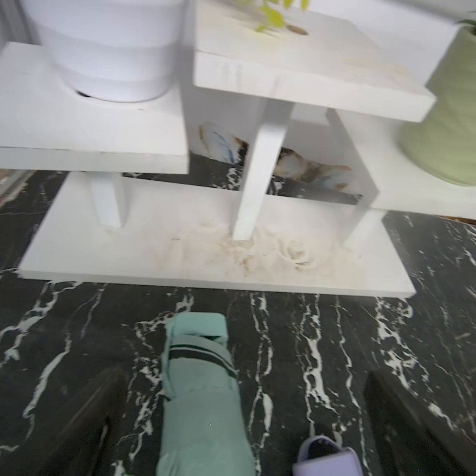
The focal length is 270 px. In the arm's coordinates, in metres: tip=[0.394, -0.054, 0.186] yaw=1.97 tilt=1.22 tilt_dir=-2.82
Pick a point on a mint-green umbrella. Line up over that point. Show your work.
Mint-green umbrella: pixel (204, 392)
Going straight down, the gripper lands at: (209, 437)
Gap right in the image: about -0.005 m
Gap up in the image: about 0.026 m
Image right, in the arm's axes = (cos(yaw), sin(yaw)) = (cos(1.97), sin(1.97)) = (-0.389, 0.921)
Image up, in the arm's axes = (-sin(yaw), cos(yaw)) = (-0.921, -0.389)
Move = gap right * image right + gap up * image up = -0.005 * (-0.389, 0.921) + 0.026 * (-0.921, -0.389) = (-0.022, -0.015) m
Target = tip + move = (0.394, -0.054) + (-0.022, -0.015) = (0.372, -0.069) m
Distance to move = sqrt((-0.022)^2 + (-0.015)^2) = 0.027 m
Lined up already (within 0.02 m)? 0.027 >= 0.02, so no
